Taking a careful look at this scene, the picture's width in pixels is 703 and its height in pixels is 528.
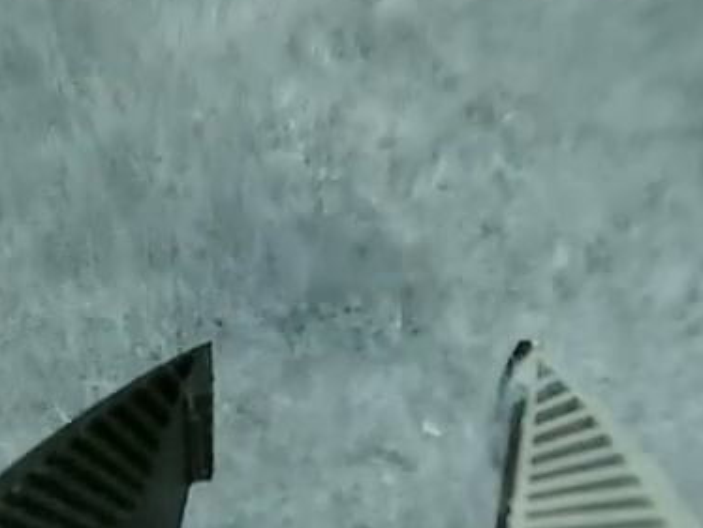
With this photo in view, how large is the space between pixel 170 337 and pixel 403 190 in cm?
5.3

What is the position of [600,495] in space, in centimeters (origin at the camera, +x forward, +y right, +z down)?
(9.7, 2.7, 2.5)

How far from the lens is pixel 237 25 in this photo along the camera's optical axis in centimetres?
15.1

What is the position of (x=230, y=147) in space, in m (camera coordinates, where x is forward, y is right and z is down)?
(0.154, -0.022, -0.021)

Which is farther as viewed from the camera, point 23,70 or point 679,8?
point 23,70

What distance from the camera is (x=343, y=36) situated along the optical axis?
0.15m

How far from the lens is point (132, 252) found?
6.36 inches

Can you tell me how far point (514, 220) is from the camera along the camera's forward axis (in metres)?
0.14

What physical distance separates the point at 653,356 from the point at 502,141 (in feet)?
0.13

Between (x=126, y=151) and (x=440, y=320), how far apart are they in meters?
0.07

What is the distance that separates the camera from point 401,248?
148 mm

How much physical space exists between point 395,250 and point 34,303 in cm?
7.6

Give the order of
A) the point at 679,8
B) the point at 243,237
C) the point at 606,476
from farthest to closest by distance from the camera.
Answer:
the point at 243,237 > the point at 679,8 > the point at 606,476

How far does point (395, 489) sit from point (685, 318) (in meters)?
0.06

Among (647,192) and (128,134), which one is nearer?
(647,192)

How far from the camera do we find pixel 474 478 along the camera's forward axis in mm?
148

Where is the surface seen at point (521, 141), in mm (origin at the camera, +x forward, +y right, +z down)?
(141, 27, -20)

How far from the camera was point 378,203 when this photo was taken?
0.15m

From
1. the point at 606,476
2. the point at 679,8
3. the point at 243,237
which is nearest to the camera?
the point at 606,476

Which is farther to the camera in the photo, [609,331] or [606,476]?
[609,331]

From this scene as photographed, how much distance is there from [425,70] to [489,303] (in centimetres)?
4.0

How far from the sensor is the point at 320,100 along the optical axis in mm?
149

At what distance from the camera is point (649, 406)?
14.0 centimetres
